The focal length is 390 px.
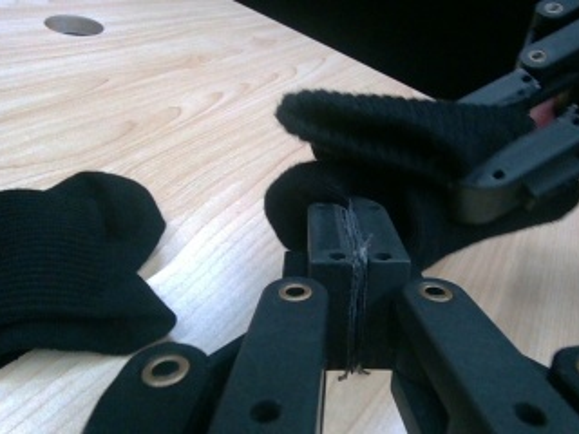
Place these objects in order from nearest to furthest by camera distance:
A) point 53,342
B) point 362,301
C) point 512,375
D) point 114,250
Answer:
point 512,375, point 362,301, point 53,342, point 114,250

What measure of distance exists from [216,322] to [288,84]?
0.29 meters

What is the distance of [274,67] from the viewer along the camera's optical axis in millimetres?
424

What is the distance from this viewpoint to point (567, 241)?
0.31m

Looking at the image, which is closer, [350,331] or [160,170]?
[350,331]

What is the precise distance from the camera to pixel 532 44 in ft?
0.42

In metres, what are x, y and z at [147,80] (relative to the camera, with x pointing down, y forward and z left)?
(-0.118, 0.343, 0.122)

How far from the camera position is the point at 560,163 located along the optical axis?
0.11 metres

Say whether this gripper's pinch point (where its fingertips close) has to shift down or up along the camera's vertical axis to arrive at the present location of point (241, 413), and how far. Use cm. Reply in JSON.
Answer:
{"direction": "down", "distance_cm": 1.6}

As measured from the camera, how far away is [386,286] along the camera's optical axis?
7.9 centimetres

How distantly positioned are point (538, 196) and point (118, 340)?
0.538 feet

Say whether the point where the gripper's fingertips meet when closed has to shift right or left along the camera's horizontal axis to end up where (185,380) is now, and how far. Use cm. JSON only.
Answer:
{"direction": "left", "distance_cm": 2.9}

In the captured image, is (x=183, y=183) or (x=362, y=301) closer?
(x=362, y=301)

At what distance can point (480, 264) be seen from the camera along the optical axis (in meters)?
0.26

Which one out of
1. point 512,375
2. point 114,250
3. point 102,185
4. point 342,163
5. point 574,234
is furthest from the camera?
point 574,234

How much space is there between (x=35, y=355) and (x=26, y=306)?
2.3 centimetres

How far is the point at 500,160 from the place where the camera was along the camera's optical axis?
111 millimetres

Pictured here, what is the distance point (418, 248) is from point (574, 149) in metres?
0.05

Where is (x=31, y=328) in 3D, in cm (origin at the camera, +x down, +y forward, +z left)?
(4.2, 15.0, 9.7)

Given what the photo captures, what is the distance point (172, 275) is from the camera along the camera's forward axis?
20.1cm

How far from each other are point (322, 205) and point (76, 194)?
154 millimetres

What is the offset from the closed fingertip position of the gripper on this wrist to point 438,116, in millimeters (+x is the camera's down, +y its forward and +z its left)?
(-37, 1, -30)

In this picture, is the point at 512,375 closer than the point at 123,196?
Yes

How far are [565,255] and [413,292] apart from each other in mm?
291

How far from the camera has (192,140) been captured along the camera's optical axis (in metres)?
0.29

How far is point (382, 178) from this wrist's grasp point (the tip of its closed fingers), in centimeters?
2.3

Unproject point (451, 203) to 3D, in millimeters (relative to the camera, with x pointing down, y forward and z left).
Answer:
(-4, 118, -50)
